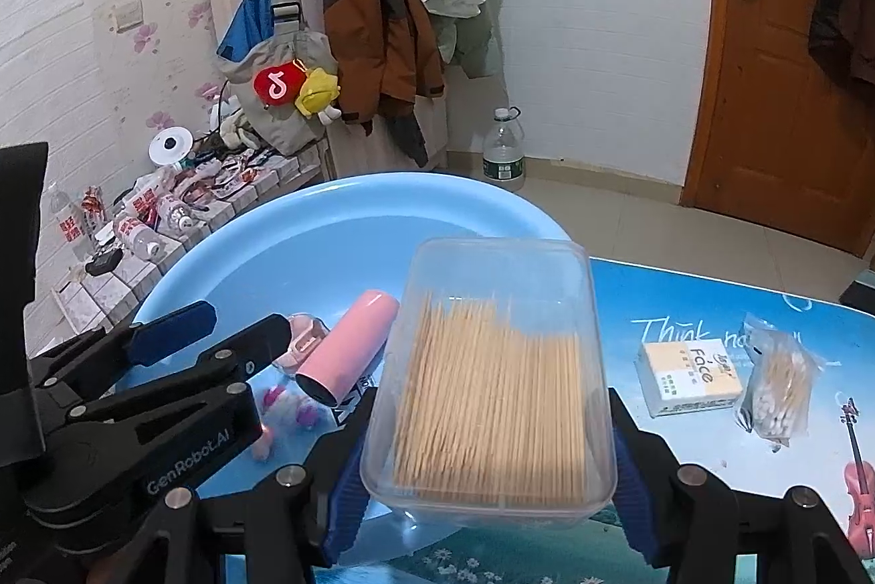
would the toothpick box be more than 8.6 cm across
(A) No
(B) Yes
(A) No

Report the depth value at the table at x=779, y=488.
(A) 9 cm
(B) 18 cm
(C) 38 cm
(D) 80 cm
(B) 18 cm

